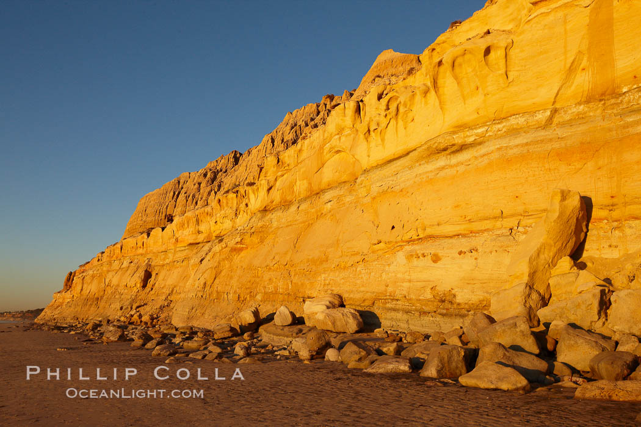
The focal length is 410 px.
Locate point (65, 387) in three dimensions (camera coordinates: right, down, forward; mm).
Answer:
(-5336, 3636, 8562)

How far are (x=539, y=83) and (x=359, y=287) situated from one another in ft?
26.8

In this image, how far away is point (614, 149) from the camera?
912 centimetres

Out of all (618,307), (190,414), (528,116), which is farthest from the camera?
(528,116)

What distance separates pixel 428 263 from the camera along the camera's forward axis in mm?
11828

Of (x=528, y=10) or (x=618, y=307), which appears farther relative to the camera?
(x=528, y=10)

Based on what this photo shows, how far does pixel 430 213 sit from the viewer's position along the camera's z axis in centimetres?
1239

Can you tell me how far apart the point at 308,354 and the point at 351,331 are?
7.89 feet

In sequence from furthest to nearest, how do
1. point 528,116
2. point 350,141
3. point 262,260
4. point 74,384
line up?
point 262,260 > point 350,141 > point 528,116 > point 74,384

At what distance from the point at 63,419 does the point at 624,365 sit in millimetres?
8209

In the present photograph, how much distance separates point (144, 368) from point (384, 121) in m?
11.2

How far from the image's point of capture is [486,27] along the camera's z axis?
42.6ft

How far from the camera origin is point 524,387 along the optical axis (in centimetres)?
600

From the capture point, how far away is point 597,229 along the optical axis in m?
9.09

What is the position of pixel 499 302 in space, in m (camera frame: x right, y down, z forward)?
(3.89, 1.94, 8.88)

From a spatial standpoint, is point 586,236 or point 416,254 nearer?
point 586,236

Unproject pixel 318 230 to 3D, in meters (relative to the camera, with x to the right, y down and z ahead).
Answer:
(-0.07, 0.73, 17.81)

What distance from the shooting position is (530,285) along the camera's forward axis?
8820 millimetres

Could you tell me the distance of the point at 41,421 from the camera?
6.04 metres

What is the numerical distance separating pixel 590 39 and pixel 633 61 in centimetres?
114

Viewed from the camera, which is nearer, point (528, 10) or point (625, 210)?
point (625, 210)

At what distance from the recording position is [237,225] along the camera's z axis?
25.4m

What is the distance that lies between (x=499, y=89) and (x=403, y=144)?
3.87 m
